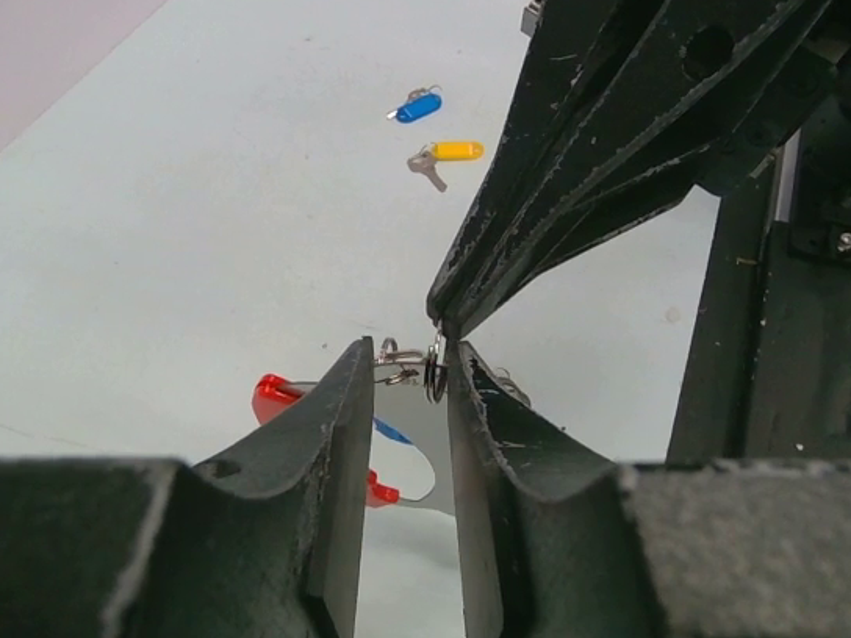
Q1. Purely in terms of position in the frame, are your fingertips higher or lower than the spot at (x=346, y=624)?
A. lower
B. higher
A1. B

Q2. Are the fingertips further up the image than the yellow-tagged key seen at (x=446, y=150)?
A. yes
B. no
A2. B

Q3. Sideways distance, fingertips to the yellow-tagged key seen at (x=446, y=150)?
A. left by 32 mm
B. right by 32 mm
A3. B

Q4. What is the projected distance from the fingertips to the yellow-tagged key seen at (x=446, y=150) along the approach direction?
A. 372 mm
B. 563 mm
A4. A

